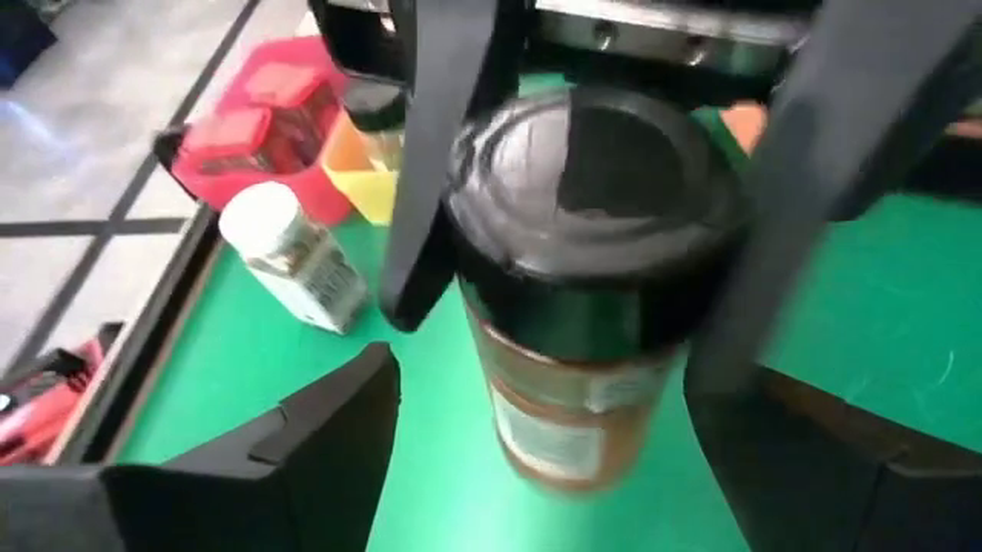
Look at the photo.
how far is the dark-lidded jar @ (x=591, y=276) away from the gripper tips
48 millimeters.
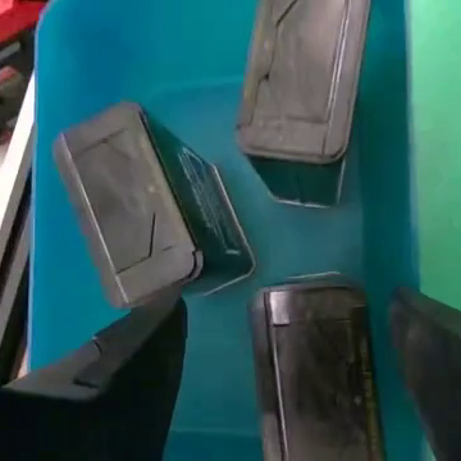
how far is the dark grey tin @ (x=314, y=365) away from the gripper tips
16 millimeters.
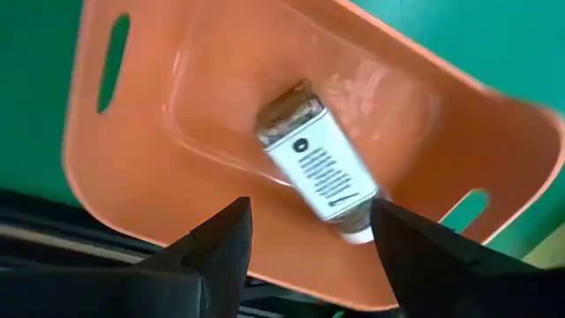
how far is the salmon tray @ (x=132, y=159) away from the gripper tips
113 millimeters.
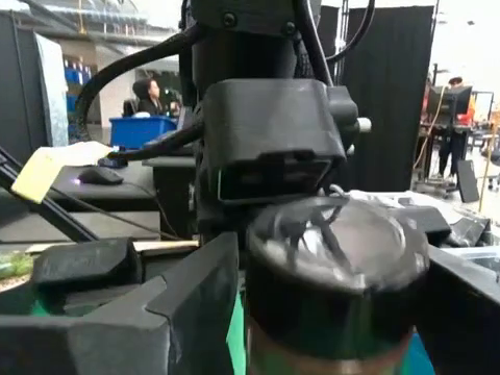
how far is the dark lid @ (x=330, y=259) away from the gripper tips
37 millimeters.
